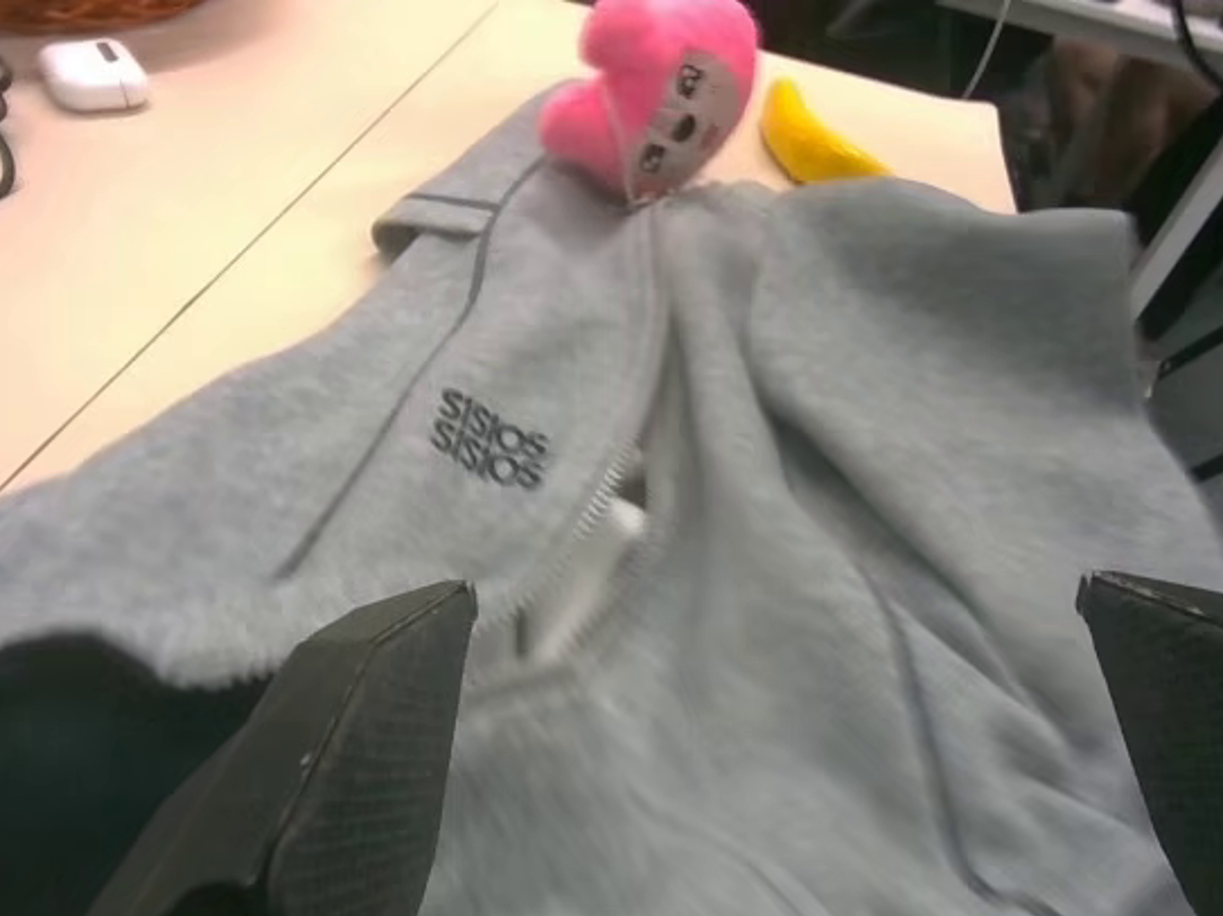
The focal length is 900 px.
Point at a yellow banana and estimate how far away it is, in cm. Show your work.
Pixel: (811, 152)
Opposite edges: (787, 174), (829, 129)
Size in the image = √((829 − 787)² + (174 − 129)²) = 62 px
True size ≈ 3.3 cm
Depth = focal length × true size ÷ size in the image = 900 × 3.3 ÷ 62 = 47.9 cm
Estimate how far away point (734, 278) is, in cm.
33.0
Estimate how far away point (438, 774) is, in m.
0.090
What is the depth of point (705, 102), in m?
0.355
